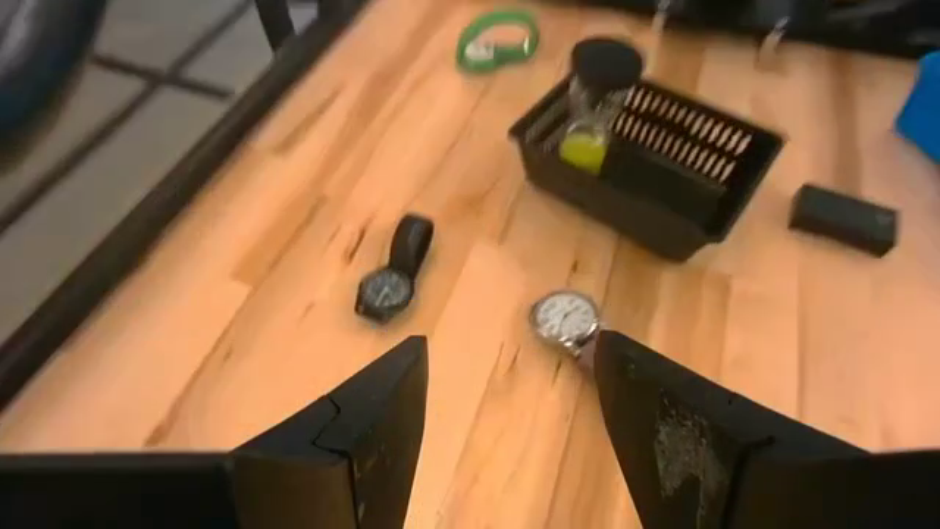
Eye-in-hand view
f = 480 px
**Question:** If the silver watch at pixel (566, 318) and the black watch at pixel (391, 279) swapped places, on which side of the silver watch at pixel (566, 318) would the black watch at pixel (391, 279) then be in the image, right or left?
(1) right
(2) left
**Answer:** 1

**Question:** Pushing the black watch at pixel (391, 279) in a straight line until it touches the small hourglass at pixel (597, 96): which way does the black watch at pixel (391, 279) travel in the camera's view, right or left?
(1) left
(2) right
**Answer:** 2

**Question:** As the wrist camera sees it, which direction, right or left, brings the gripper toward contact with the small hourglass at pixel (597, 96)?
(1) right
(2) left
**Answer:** 1

